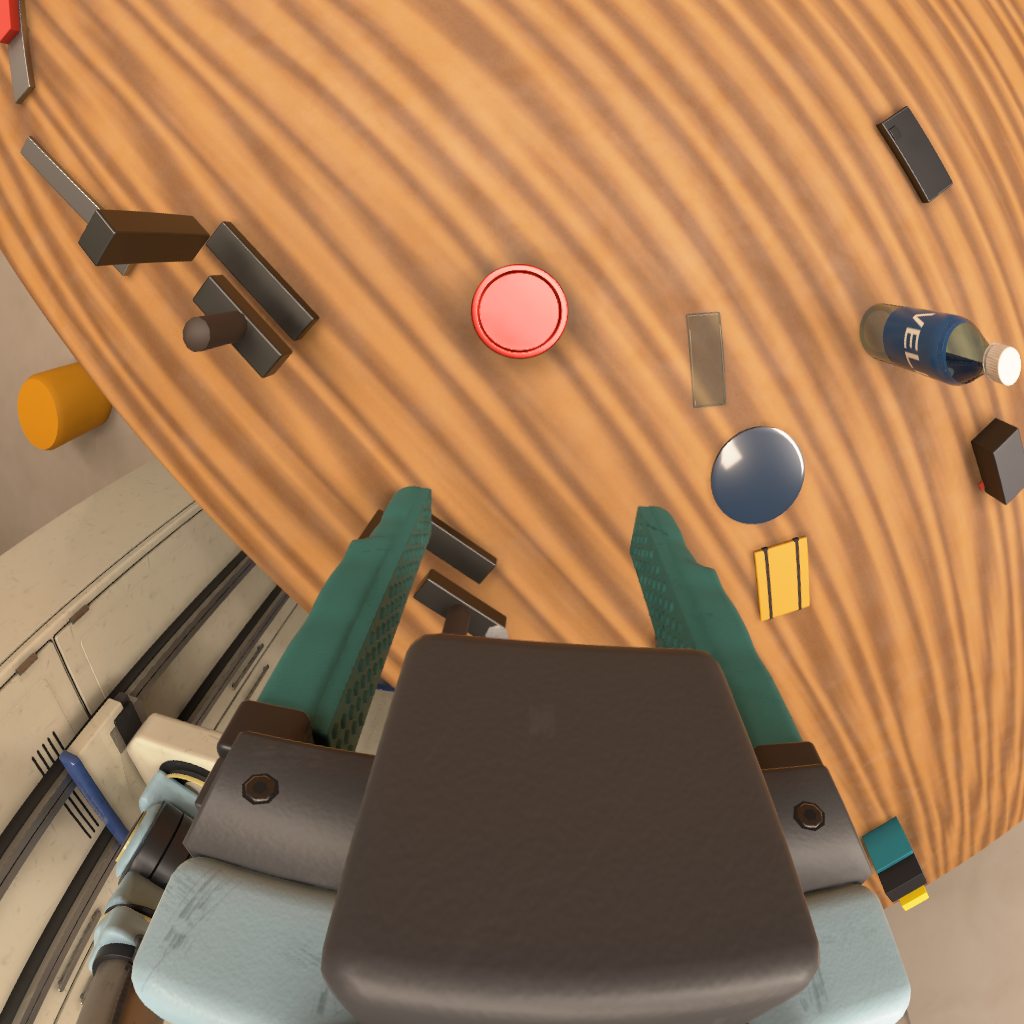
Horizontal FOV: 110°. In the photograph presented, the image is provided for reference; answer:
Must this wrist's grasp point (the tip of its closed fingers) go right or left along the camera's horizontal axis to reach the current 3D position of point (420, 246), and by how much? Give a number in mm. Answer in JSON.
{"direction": "left", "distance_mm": 85}

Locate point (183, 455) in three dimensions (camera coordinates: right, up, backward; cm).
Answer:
(-35.9, 6.2, -50.3)

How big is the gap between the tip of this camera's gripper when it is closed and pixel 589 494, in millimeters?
334

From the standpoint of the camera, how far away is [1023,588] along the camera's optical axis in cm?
51.0

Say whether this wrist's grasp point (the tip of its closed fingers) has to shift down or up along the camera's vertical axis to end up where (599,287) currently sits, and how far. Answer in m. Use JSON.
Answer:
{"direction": "up", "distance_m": 0.192}

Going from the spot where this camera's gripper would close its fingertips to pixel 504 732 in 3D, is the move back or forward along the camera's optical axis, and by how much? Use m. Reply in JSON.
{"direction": "back", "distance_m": 0.130}

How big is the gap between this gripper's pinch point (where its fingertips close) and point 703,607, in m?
0.069

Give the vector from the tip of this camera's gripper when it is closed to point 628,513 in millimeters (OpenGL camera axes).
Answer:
(105, 1, -333)

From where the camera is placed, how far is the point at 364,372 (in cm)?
45.9

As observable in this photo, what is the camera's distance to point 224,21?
12.15 inches

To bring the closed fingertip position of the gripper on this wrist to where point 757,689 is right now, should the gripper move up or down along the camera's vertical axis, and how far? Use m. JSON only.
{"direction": "down", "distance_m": 0.030}

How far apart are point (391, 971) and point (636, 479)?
0.485m

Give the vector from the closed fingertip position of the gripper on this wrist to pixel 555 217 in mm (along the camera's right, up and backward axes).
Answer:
(29, 248, -227)

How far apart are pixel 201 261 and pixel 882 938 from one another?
23.25 inches

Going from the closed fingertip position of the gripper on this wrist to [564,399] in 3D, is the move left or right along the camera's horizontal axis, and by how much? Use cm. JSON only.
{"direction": "right", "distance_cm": 4.0}

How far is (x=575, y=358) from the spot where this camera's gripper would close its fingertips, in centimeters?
31.1

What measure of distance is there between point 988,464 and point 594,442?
1.498 feet

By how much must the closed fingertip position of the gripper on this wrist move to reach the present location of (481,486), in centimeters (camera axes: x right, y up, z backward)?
(-3.5, 2.7, -33.0)

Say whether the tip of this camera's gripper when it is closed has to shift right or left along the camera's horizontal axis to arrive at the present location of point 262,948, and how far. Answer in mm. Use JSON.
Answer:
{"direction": "left", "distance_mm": 30}

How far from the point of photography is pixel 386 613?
0.112 m
